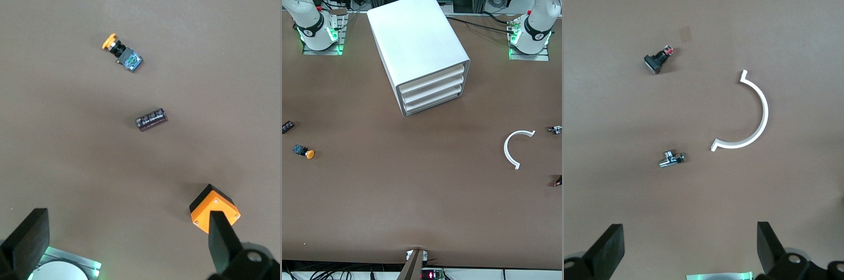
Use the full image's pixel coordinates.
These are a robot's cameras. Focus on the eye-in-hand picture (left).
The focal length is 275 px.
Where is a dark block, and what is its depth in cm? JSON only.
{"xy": [152, 119], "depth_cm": 57.2}
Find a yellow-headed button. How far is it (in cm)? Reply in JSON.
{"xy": [122, 51], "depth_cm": 53.8}
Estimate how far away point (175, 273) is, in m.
0.685
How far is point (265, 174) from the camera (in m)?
0.622
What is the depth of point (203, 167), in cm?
61.9
